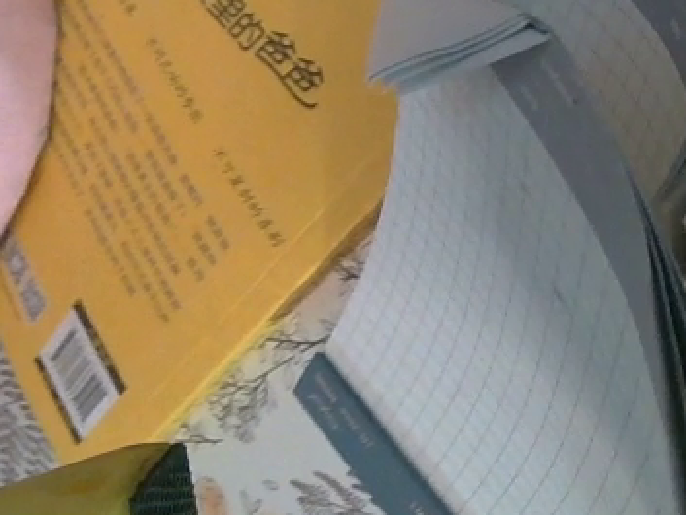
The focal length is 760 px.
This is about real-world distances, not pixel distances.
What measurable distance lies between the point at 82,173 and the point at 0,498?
17.4 centimetres

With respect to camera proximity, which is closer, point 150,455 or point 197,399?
point 150,455

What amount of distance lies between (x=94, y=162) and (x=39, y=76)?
3.2 centimetres

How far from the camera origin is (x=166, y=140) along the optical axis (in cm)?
21.5

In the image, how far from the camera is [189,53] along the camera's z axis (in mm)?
204

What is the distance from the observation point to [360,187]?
175 mm

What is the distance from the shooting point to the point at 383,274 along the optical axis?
0.535ft

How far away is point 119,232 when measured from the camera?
0.769 feet

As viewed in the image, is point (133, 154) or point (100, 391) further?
point (100, 391)

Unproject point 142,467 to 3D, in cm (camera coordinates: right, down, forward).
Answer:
(-2.1, 2.3, 8.7)

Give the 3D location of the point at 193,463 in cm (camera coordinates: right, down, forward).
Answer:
(-4.6, 6.4, 25.0)

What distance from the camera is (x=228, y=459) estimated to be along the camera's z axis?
0.24m

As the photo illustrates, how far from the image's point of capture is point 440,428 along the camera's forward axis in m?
0.17

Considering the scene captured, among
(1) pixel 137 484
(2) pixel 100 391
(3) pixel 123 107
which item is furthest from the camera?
(2) pixel 100 391

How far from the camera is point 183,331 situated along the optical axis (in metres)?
0.22

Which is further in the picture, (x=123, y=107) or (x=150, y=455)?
(x=123, y=107)

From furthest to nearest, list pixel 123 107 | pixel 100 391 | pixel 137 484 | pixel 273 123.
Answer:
pixel 100 391, pixel 123 107, pixel 273 123, pixel 137 484

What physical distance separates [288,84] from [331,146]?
2.0cm

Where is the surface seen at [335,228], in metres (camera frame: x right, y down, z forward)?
(-0.002, -0.007, 0.182)

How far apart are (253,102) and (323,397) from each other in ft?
0.25

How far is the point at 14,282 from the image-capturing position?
0.907 feet

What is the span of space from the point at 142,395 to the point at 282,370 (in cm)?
4.8

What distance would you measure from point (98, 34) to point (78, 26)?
0.035 ft
